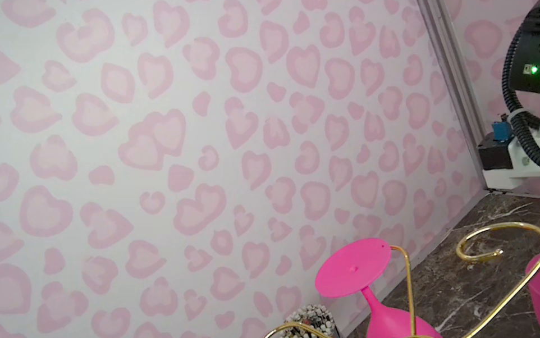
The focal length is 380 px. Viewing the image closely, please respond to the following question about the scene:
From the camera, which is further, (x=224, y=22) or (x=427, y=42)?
(x=427, y=42)

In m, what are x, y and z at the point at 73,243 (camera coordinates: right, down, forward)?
(-0.305, 0.109, 0.556)

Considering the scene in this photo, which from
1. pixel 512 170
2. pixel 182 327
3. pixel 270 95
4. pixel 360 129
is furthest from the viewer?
pixel 360 129

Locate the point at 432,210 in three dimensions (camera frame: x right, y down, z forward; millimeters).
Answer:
(364, 92, 873)

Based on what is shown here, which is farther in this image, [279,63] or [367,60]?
[367,60]

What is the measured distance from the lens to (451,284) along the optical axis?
28.14 inches

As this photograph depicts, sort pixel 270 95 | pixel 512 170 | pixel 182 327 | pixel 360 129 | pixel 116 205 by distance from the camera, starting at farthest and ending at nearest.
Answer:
pixel 360 129 → pixel 270 95 → pixel 182 327 → pixel 116 205 → pixel 512 170

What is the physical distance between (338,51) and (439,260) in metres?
0.444

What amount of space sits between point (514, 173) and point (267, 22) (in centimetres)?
46.7

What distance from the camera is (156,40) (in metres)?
0.614

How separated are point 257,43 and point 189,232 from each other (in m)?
0.332

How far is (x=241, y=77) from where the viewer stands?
2.217ft

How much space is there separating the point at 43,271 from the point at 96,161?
0.572ft

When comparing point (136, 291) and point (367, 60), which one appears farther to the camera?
point (367, 60)

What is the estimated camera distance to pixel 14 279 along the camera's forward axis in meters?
0.521

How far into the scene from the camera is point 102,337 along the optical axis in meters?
0.571

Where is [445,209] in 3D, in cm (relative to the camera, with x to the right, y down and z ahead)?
(40.1, 9.2, 88.9)

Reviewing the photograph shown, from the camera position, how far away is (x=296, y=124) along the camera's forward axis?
72.1 cm

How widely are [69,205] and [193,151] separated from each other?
0.209m

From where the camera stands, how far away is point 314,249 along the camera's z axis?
2.432 feet

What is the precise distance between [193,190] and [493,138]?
434 mm

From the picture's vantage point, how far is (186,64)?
635 millimetres

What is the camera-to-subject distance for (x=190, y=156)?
0.637 meters
